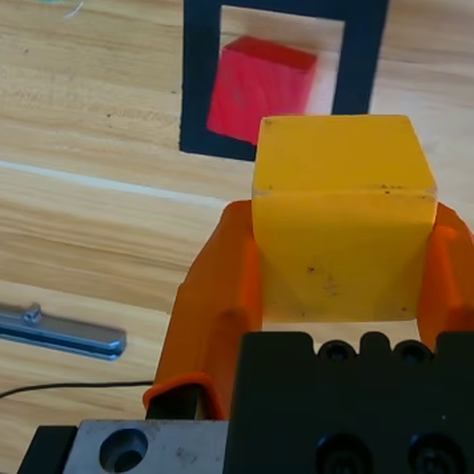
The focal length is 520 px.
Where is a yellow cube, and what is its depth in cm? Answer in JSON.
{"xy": [344, 184], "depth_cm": 11.8}
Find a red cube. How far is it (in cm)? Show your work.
Pixel: (264, 79)
Edge pixels: (216, 81), (305, 104)
Size in pixels = sqrt((305 - 216)^2 + (104 - 81)^2) = 92 px
Physical size ≈ 4.1 cm
Depth = focal length * physical size / size in pixels = 520 * 4.1 / 92 = 23.2 cm
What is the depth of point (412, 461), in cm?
6.5
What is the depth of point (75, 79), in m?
0.29
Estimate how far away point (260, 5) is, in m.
0.26
